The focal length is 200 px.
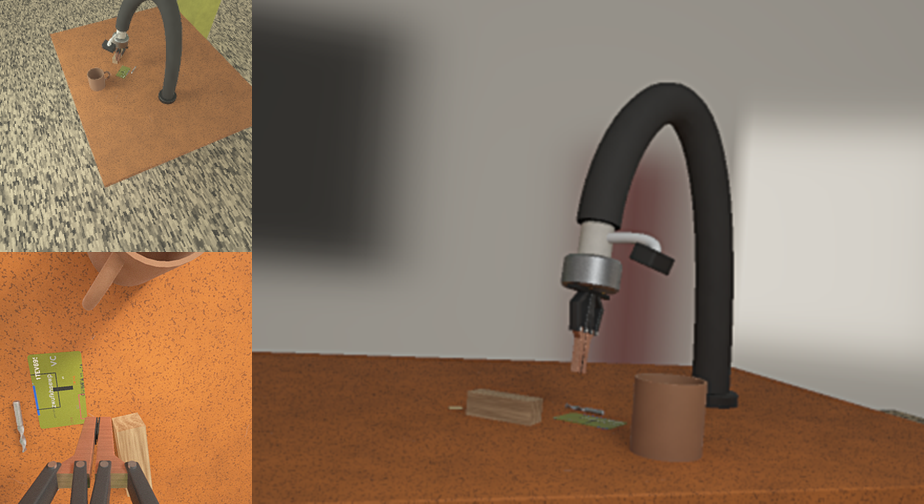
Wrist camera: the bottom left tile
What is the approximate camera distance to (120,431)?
208mm

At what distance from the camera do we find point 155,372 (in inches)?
9.07

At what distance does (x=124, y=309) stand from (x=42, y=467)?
0.684 feet

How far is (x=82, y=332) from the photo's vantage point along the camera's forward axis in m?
0.196

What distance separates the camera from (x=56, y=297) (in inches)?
7.12

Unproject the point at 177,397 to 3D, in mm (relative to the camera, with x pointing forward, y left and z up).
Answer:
(248, -63, -24)

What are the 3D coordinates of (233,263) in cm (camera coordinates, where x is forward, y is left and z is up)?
(21.3, -11.1, 11.9)

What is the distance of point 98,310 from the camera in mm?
194

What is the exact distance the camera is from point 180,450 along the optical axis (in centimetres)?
27.6

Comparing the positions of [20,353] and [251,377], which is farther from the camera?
[251,377]

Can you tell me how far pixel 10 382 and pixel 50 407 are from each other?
48mm

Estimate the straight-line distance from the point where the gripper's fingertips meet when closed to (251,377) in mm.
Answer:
216

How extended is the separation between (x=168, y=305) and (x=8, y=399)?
0.646 feet

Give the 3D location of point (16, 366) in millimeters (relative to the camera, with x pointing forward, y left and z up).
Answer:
(191, 111, 12)

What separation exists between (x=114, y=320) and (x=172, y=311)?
0.064m

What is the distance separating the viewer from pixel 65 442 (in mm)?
230

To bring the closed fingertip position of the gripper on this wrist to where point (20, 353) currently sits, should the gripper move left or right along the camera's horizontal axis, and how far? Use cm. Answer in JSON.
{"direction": "left", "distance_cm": 8.3}

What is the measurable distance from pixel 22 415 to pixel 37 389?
0.116 ft

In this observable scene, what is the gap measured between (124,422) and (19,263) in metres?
0.186

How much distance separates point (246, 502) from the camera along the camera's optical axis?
0.344m

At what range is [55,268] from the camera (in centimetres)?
17.4
